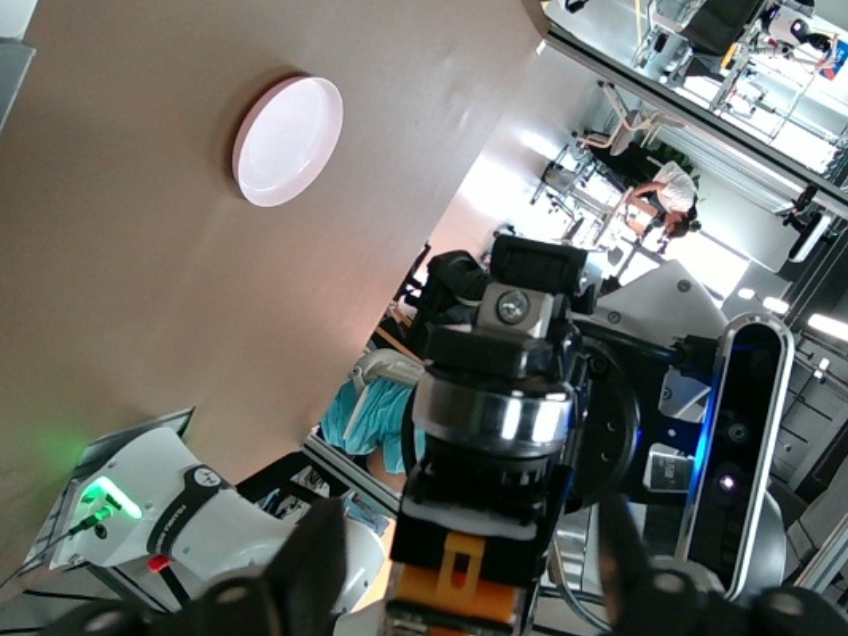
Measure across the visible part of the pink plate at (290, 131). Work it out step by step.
Actual size ≈ 18.1 cm
Edge pixels: (247, 197), (326, 80)
Size in the image = √((326 − 247)² + (197 − 80)²) = 141 px
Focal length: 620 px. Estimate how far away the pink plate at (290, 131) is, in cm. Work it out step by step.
Depth = focal length × actual size ÷ size in the image = 620 × 18.1 ÷ 141 = 79.6 cm
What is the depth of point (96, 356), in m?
0.716
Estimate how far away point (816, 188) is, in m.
1.269
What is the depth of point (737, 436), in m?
0.273
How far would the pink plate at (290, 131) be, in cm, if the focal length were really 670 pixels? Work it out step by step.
Depth = focal length × actual size ÷ size in the image = 670 × 18.1 ÷ 141 = 86.0 cm
